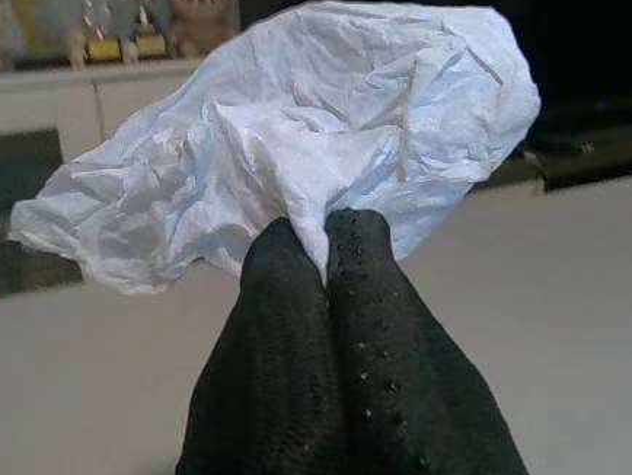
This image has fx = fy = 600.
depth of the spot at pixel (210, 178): 0.125m.
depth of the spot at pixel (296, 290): 0.074m.
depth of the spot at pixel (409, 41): 0.120m.
